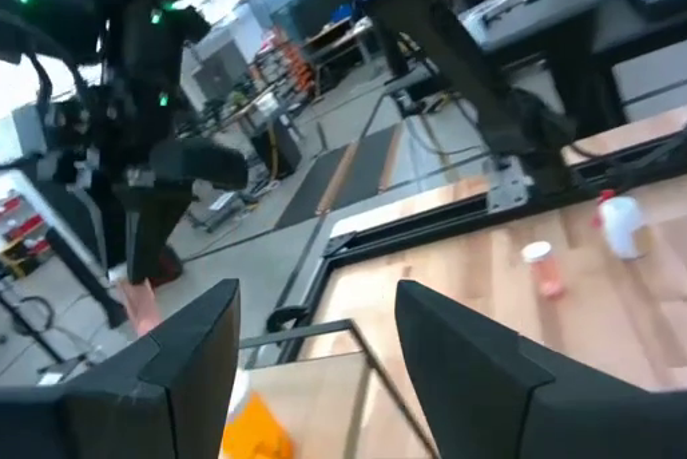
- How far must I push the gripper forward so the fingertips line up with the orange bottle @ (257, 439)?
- 4.5 inches.
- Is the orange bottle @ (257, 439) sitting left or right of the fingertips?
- Should be left.
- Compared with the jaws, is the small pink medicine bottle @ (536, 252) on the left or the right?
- Easy: right.
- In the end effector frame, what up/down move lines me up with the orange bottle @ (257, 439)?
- Approximately 6.6 inches down.
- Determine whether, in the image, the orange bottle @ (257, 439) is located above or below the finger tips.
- The orange bottle @ (257, 439) appears below the finger tips in the image.
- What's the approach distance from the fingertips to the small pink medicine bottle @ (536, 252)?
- That'd be 12.6 inches.
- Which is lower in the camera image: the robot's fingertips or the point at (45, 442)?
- The point at (45, 442) is lower in the camera image.
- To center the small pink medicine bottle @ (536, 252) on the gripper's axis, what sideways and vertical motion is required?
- You'd move 10.2 inches right and 5.1 inches down.
